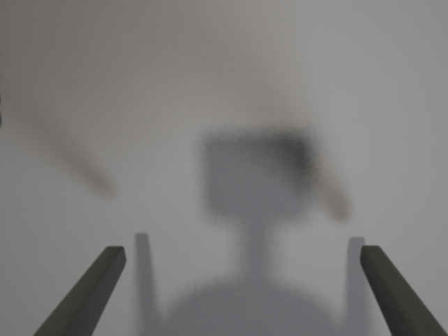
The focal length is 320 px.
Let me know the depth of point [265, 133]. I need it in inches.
4.3 in
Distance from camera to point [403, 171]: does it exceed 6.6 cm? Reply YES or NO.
YES
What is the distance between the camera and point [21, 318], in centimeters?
18.0 cm
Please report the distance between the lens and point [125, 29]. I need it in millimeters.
104 mm
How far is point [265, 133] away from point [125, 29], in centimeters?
5.5 cm
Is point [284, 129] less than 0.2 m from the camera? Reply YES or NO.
YES
